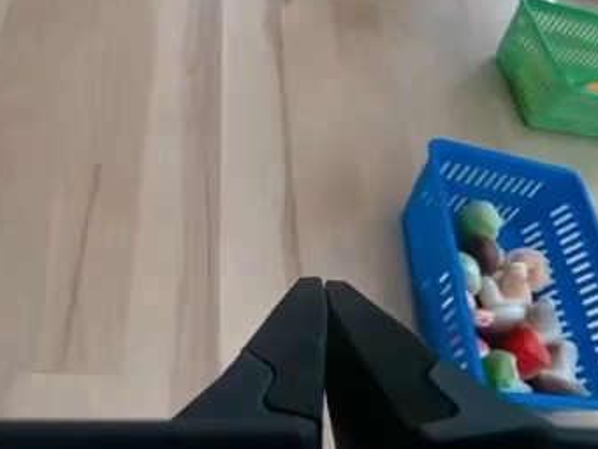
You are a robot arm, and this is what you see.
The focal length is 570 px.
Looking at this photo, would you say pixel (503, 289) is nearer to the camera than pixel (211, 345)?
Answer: no
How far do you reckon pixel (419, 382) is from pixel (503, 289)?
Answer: That's roughly 29.9 cm.
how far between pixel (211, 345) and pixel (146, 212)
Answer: It's about 8.1 cm.
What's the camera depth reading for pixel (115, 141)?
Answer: About 32.5 cm from the camera.
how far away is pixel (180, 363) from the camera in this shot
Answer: Close to 27.5 cm.
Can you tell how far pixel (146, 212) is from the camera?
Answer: Estimated at 30.9 cm.
